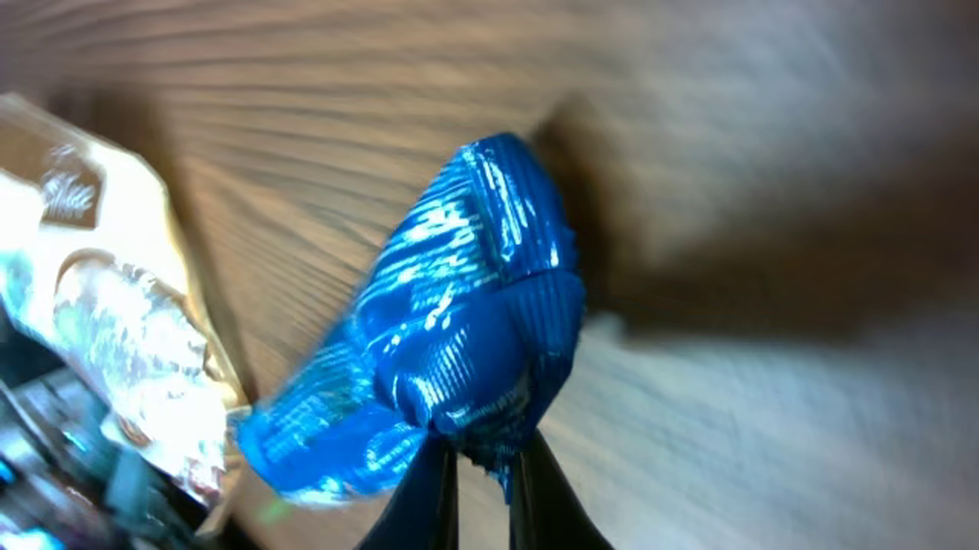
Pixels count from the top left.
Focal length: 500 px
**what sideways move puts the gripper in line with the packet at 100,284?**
18.1 cm left

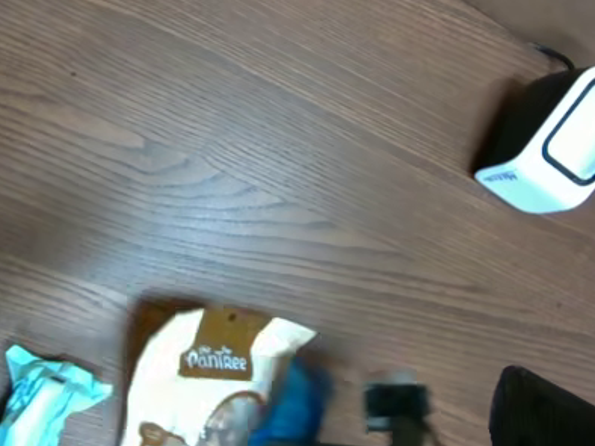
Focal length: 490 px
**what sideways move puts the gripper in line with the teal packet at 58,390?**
11.8 cm left

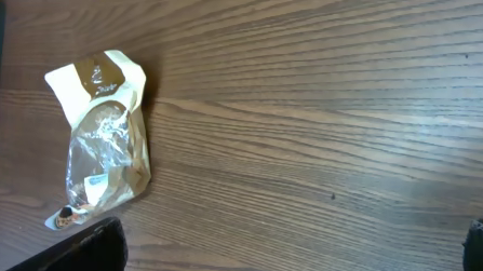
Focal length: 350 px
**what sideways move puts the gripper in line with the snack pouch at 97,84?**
24.1 cm left

